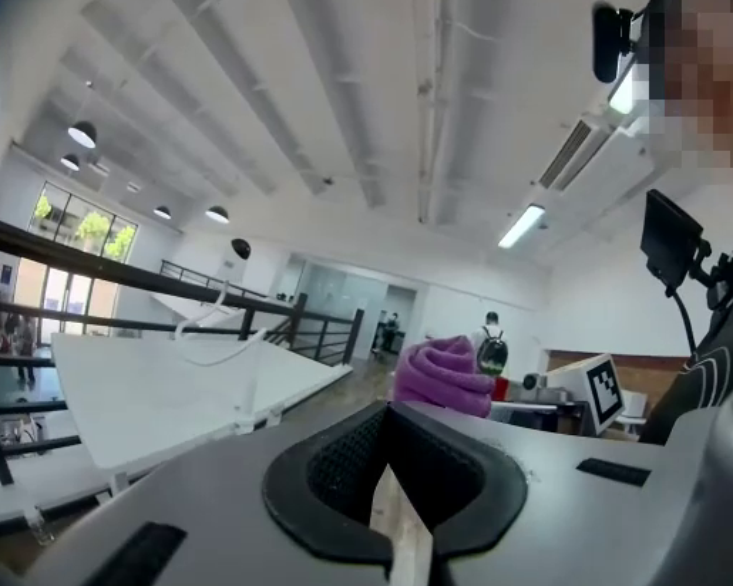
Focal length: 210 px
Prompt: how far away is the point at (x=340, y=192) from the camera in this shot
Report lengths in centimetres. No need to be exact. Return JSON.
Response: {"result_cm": 505}

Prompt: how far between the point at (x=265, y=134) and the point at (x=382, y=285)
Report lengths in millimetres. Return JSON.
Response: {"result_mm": 4881}

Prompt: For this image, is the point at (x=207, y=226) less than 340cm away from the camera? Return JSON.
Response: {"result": false}

